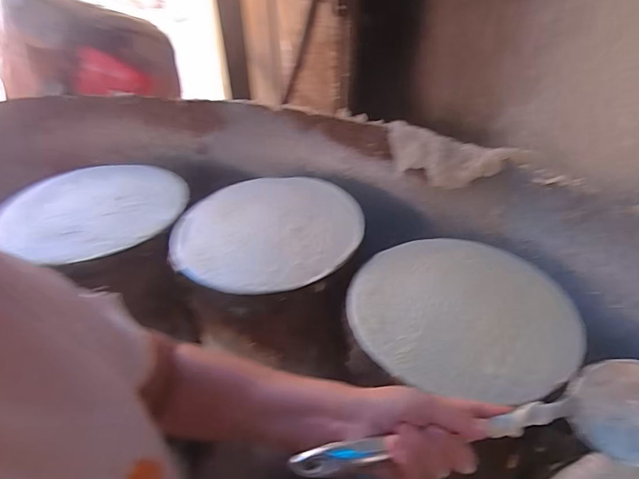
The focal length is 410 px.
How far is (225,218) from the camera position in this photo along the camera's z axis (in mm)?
901

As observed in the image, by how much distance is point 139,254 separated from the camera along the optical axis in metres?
0.863

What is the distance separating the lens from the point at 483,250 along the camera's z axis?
2.592ft

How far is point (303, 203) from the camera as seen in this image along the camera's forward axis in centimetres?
92.2

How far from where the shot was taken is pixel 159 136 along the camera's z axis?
47.64 inches

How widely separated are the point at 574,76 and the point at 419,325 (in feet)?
2.165

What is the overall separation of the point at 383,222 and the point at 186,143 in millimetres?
602

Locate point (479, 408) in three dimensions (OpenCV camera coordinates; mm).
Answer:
(139, 147, 346)

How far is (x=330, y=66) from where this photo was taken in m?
1.232

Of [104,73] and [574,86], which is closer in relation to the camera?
[574,86]

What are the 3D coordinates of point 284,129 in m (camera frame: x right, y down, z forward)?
(-0.089, -0.282, 1.078)

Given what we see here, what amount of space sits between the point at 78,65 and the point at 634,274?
2.289 m

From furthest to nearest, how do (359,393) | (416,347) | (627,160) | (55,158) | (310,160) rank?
(55,158)
(310,160)
(627,160)
(416,347)
(359,393)

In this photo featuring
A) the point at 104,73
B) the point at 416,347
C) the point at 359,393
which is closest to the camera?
the point at 359,393

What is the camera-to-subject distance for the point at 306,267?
30.18 inches

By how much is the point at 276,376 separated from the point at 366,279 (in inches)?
15.95

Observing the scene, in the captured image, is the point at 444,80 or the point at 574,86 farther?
the point at 444,80

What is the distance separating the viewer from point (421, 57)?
137.7cm

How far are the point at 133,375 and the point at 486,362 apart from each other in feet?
1.567

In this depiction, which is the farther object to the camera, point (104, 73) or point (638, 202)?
point (104, 73)

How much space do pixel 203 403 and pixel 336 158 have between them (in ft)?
2.603

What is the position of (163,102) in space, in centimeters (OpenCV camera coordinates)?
(-41.9, -36.8, 115.0)

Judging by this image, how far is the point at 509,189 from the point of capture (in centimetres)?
83.0
